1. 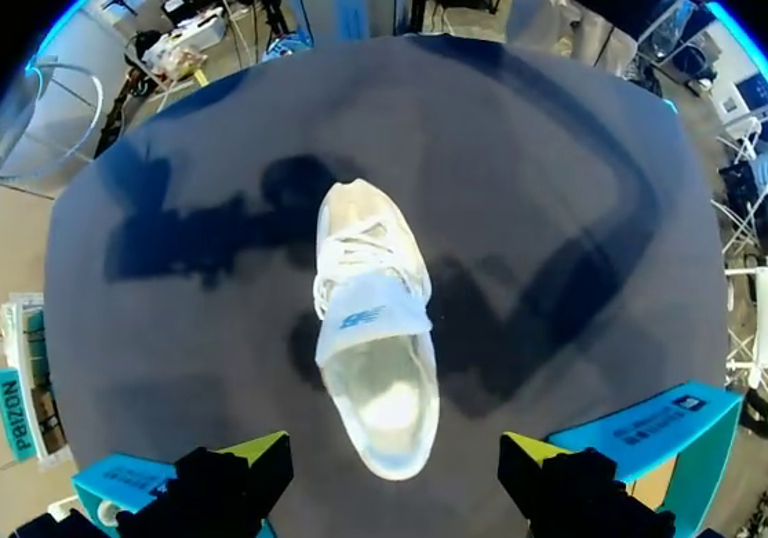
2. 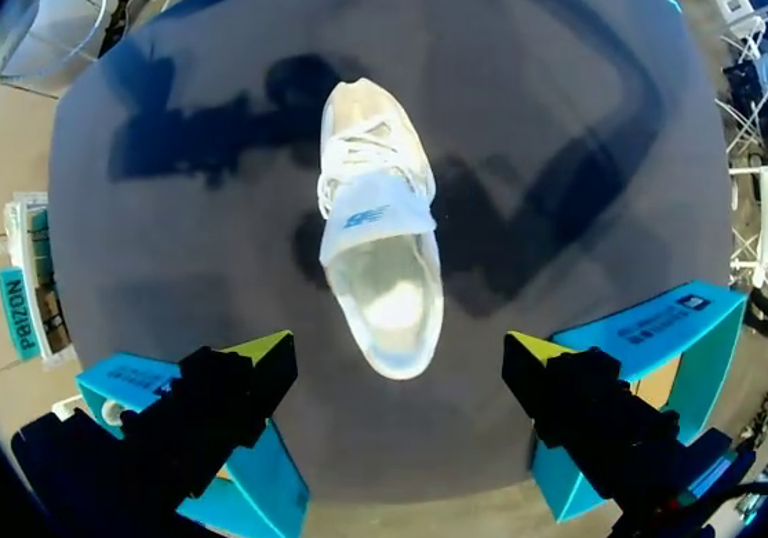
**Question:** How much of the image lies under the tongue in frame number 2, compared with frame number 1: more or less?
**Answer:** more

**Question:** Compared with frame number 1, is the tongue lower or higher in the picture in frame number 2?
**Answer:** higher

